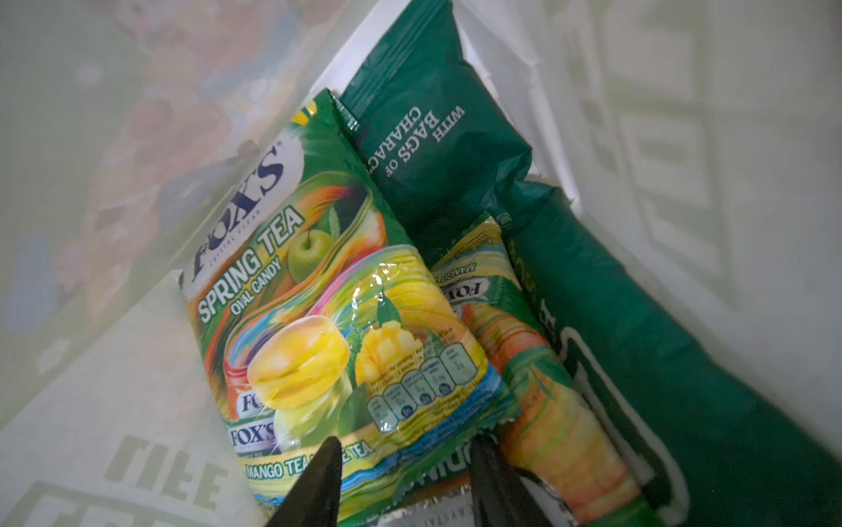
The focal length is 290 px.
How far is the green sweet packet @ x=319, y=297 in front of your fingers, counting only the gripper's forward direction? 4.1 cm.
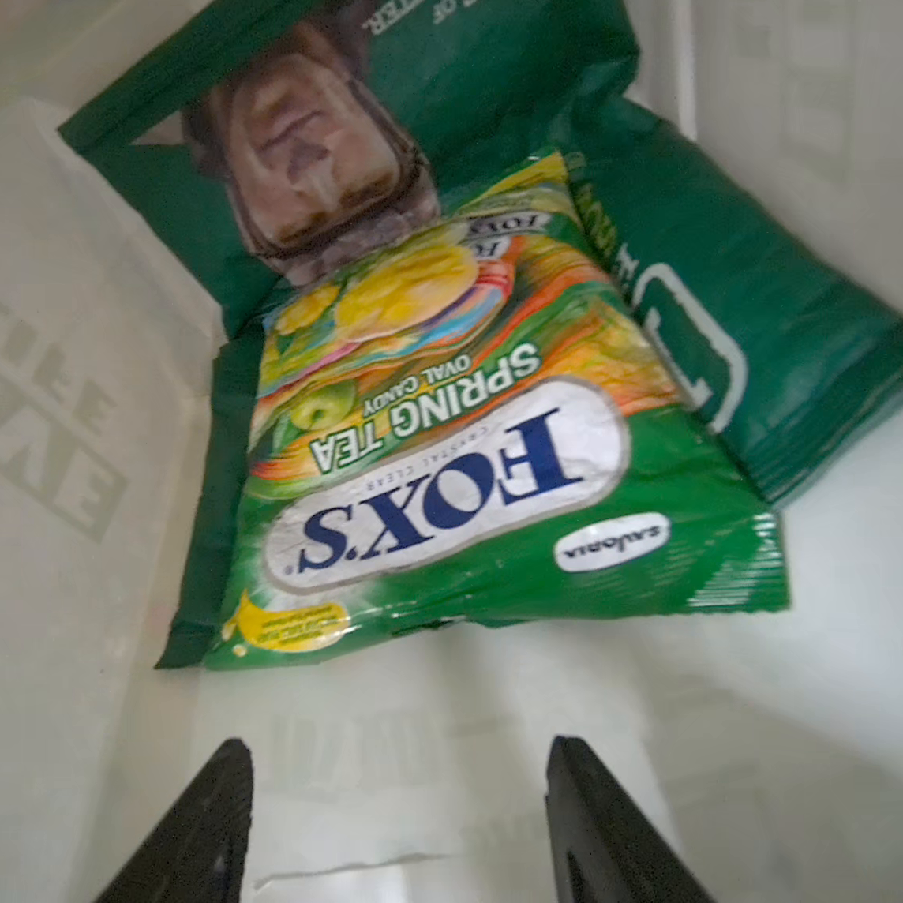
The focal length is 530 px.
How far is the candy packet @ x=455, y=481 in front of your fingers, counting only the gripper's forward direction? 5.6 cm.
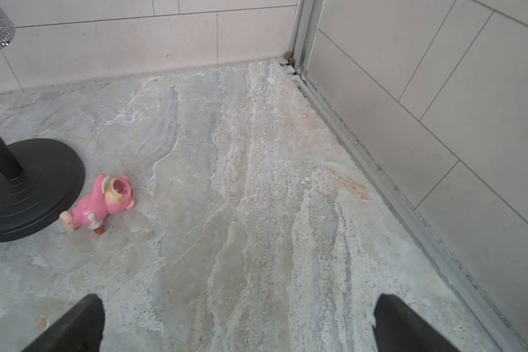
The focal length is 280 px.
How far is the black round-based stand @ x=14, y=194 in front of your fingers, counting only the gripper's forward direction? 16.3 cm.
